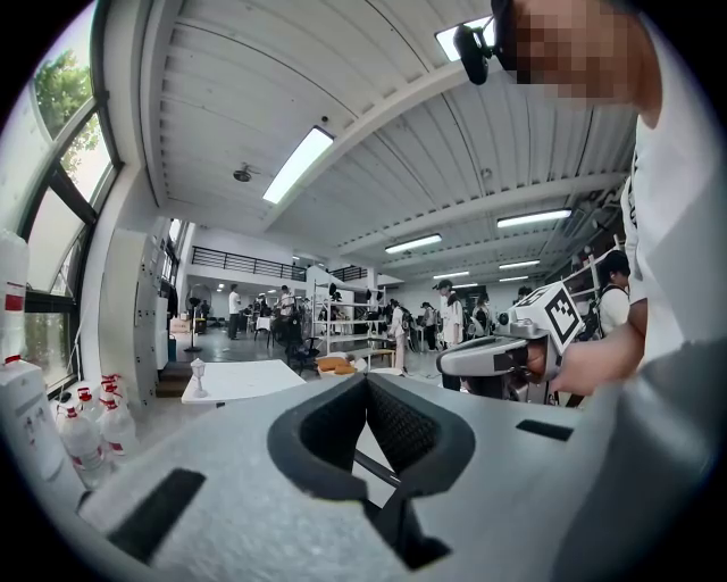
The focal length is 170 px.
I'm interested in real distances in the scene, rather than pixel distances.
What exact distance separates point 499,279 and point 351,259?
450.4 cm

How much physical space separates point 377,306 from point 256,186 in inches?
146.99

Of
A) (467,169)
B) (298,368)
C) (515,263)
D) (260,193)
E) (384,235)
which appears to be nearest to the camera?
(467,169)

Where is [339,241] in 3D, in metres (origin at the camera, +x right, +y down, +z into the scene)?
(-0.560, -1.191, 4.029)

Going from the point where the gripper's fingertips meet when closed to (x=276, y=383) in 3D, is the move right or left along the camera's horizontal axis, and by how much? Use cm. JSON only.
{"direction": "left", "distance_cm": 53.8}

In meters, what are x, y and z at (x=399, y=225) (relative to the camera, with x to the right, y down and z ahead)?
(0.717, -1.267, 3.168)

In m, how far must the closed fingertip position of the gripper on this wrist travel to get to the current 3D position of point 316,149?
1.71

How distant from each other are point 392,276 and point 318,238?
2.32 metres

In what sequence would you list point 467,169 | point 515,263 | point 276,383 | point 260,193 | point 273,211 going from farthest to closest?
point 515,263
point 273,211
point 260,193
point 467,169
point 276,383

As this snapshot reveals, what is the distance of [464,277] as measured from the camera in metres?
4.82

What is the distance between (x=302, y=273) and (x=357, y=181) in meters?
3.72

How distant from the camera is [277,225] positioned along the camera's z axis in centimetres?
315.9

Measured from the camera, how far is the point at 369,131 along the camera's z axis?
122.1cm

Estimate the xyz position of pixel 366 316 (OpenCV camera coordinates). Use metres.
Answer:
(0.108, 0.694, 4.562)

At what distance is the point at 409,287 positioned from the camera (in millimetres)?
5113

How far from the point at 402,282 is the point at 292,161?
4.44m

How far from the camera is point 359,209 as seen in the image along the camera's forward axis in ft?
9.05

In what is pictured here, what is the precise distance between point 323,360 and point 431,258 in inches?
146.12

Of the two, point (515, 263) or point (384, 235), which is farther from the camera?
point (515, 263)

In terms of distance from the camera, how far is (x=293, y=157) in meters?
1.26

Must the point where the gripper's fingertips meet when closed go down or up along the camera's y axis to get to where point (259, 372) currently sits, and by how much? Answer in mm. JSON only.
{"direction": "down", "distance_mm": 539}

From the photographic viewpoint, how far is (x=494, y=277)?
4.50 metres

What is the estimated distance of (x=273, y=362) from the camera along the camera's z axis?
135.7 cm

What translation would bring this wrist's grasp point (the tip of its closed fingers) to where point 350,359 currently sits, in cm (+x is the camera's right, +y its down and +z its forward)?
(-24.4, 132.0, 315.6)

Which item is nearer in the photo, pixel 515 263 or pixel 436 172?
pixel 436 172

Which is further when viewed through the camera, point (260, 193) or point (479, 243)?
point (479, 243)

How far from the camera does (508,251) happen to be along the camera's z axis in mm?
3864
